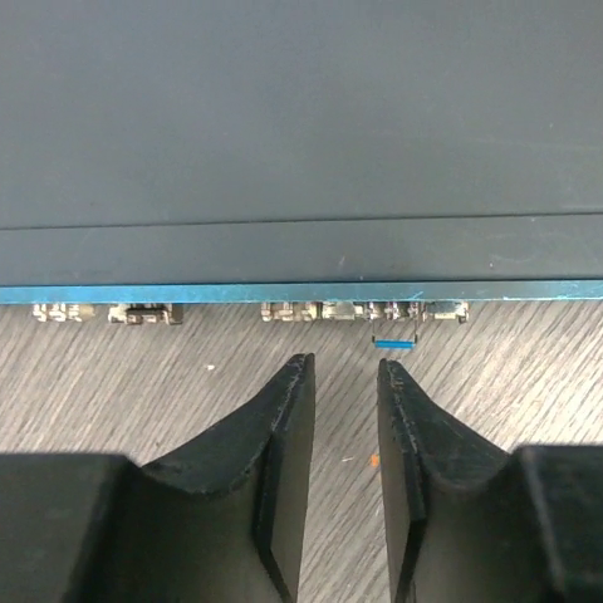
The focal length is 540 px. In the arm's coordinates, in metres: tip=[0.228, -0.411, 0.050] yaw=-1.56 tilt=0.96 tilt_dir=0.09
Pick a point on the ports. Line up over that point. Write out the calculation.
Ports: at (361, 310)
Spot straight below the gripper: (355, 366)
Gap right in the picture ≈ 0.005 m
Gap up in the picture ≈ 0.016 m
Picture right, in the arm's axes = (cos(yaw), sin(yaw)) = (cos(-1.56), sin(-1.56)) = (0.011, -1.000)
Picture up, in the arm's axes = (-sin(yaw), cos(yaw)) = (1.000, 0.011)
Move = gap right × picture right + gap up × picture up = 0.005 × (0.011, -1.000) + 0.016 × (1.000, 0.011) = (0.016, -0.005) m
Goal = tip + move = (0.228, -0.411) + (0.016, -0.005) = (0.244, -0.416) m
Length of the move = √(0.016² + (-0.005)²) = 0.017 m
Lined up before the move (within 0.02 m)? 0.017 < 0.02, so yes
